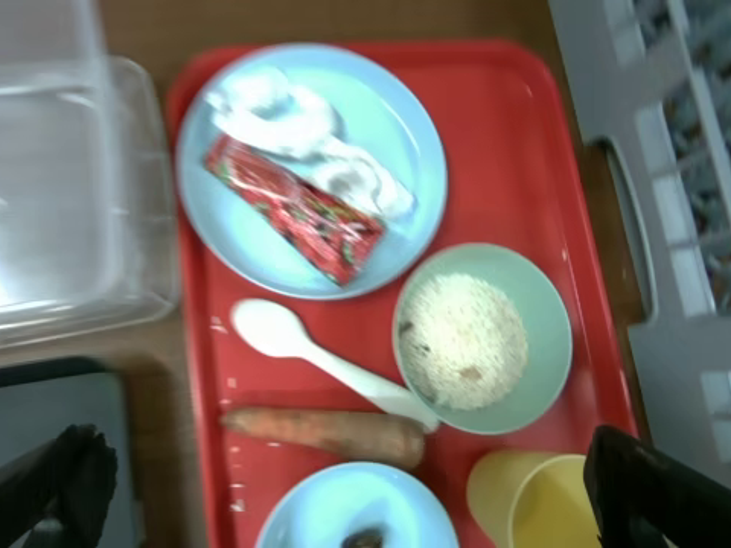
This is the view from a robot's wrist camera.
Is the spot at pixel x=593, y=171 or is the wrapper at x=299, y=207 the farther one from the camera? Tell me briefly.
The spot at pixel x=593, y=171 lies farther out.
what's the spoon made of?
It looks like white plastic.
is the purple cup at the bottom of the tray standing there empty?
The cup there is yellow, not purple, and no contents are visible in it.
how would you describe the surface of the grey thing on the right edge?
slatted, with rows of openings
